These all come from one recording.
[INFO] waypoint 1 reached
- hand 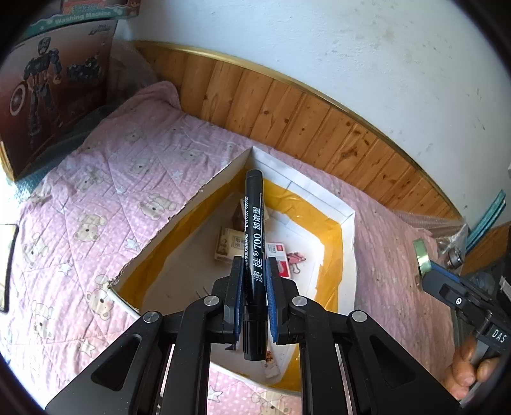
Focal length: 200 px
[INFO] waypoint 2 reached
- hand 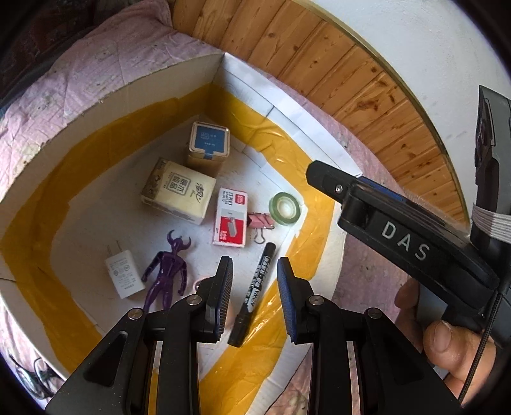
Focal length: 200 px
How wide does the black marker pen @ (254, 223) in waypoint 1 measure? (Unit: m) about 0.013 m
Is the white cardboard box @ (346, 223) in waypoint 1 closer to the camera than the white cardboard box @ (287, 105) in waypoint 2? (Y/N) N
